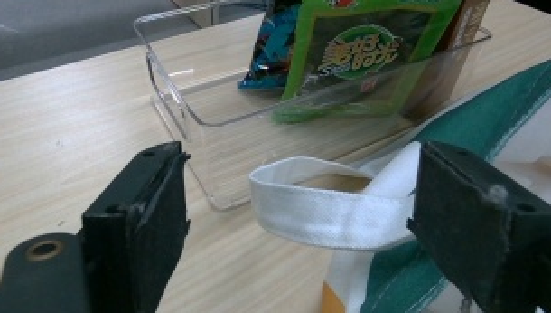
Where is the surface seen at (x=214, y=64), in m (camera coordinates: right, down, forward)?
(-0.060, -0.090, 0.381)

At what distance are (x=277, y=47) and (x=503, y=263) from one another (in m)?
0.29

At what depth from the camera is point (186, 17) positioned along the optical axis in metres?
0.33

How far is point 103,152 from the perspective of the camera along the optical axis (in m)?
0.31

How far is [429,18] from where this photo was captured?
10.16 inches

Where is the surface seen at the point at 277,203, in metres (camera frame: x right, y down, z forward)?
(0.001, 0.021, 0.180)

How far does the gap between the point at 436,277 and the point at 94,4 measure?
7.178ft

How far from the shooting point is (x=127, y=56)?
413 millimetres

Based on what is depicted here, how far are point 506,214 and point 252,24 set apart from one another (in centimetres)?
33.5

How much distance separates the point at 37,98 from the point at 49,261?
353 millimetres

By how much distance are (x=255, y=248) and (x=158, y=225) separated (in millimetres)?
184

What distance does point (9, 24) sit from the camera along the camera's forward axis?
67.95 inches

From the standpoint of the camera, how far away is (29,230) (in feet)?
0.84

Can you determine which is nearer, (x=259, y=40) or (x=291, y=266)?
(x=291, y=266)

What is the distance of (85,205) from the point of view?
10.77 inches

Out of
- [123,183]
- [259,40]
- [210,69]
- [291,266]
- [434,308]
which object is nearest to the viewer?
[123,183]

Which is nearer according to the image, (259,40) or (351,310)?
(351,310)

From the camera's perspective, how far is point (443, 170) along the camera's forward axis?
8.9 centimetres

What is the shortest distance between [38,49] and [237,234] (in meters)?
1.71

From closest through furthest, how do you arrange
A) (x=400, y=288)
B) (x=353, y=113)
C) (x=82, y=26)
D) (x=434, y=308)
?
1. (x=400, y=288)
2. (x=434, y=308)
3. (x=353, y=113)
4. (x=82, y=26)

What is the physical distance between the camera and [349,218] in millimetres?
159

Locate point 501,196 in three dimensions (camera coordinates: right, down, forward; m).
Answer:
(0.042, 0.007, 0.073)
